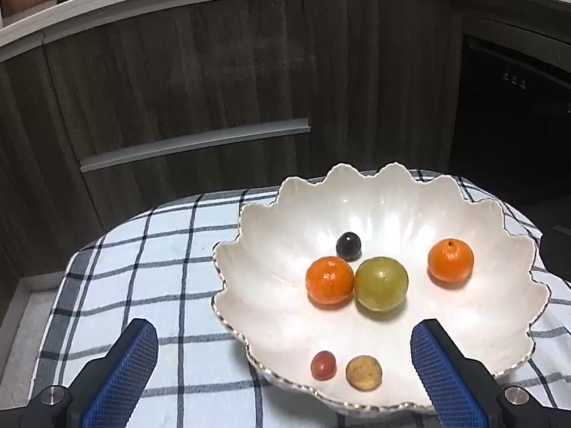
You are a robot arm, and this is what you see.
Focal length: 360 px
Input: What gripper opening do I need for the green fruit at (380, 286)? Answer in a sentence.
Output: That'd be about 4.5 centimeters.
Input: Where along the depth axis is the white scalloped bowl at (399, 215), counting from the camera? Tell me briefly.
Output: 37.8 centimeters or so.
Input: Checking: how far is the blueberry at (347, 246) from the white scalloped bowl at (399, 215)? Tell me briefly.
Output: Approximately 7.6 centimeters.
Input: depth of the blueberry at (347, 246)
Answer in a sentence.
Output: The blueberry at (347, 246) sits about 35.2 centimeters away.
